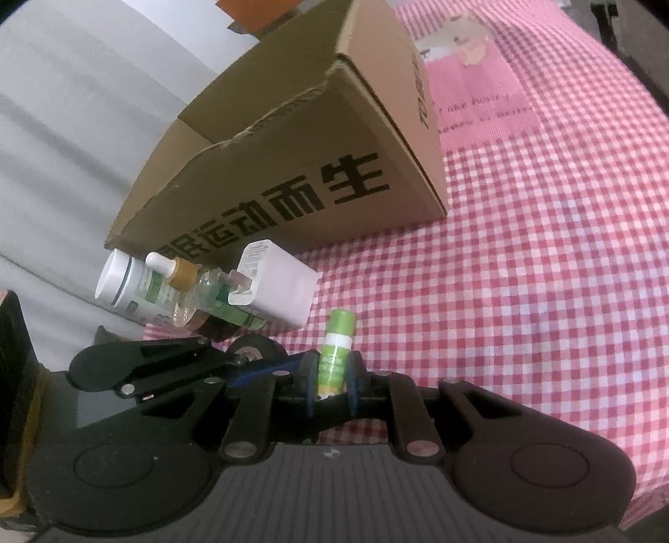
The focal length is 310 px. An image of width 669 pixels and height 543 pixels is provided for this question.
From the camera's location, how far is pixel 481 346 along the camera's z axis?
0.132 metres

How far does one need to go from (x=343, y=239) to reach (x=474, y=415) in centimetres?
15.7

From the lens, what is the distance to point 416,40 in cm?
28.1

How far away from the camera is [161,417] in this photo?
2.72 inches

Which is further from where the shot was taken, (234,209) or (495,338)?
(234,209)

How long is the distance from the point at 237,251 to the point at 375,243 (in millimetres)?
111

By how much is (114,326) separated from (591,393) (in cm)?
130.4

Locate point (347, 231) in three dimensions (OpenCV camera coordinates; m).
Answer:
(0.009, -0.033, 0.198)

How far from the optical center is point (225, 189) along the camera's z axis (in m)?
0.165

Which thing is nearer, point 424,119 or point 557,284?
point 557,284

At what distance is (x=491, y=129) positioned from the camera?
17.7cm

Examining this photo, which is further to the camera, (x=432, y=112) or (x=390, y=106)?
(x=432, y=112)

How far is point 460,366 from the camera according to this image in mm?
135

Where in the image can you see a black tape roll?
(255, 351)

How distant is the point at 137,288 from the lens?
0.237 metres

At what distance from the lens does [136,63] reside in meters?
0.978

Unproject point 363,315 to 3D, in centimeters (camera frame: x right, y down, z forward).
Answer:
(1.7, 1.8, 17.7)

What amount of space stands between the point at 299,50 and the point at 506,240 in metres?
0.274

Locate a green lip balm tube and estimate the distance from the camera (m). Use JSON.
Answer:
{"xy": [335, 352], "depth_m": 0.136}
